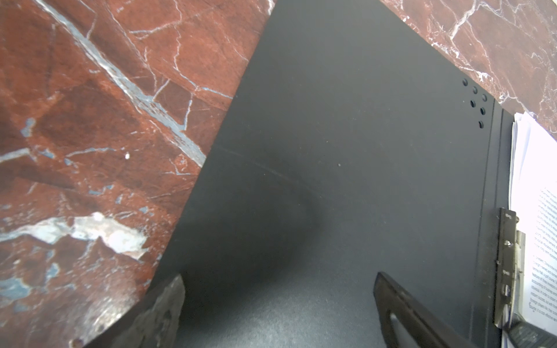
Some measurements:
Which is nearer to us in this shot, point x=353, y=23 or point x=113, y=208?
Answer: point x=113, y=208
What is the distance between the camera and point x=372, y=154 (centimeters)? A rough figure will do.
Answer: 15 cm
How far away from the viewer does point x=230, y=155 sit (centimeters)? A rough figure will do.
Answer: 11 cm
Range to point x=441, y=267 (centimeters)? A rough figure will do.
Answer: 15 cm
